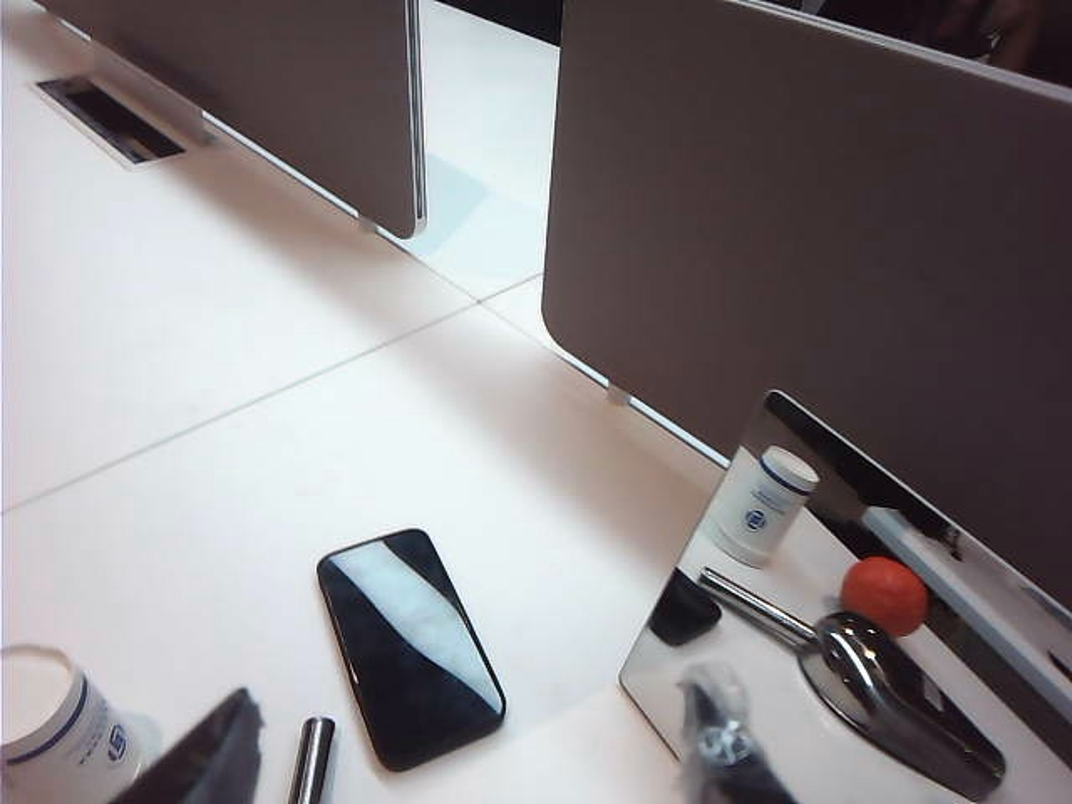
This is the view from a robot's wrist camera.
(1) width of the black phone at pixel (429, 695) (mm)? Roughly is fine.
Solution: 80 mm.
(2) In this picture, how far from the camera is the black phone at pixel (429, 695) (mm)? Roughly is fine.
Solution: 463 mm.
